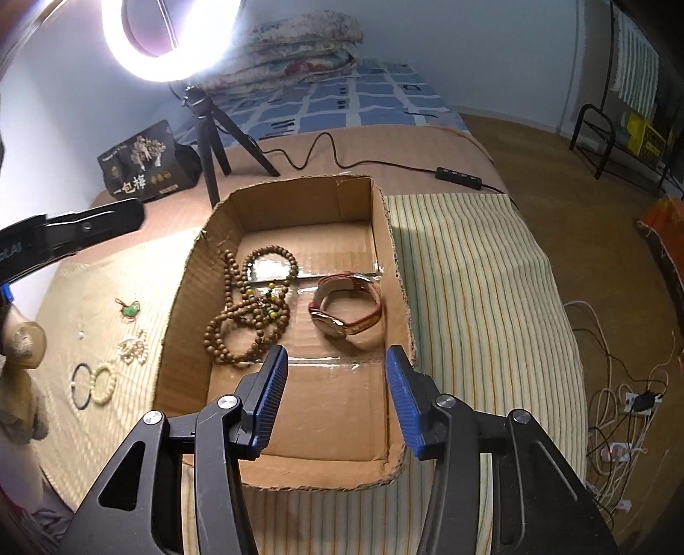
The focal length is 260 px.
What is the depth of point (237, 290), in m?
0.254
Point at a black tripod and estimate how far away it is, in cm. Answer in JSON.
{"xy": [198, 100], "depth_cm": 24.9}
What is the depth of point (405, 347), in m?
0.152
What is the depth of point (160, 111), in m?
0.681
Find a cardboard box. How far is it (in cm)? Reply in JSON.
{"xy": [336, 432], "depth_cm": 17.1}
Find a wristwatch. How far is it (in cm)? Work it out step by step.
Location: (326, 322)
Endpoints: (309, 314), (379, 293)
Apparent span = √((379 - 309)² + (314 - 293)²) = 73 px
True span ≈ 5.9 cm
Distance = focal length × true span / apparent span = 260 × 5.9 / 73 = 21.0 cm
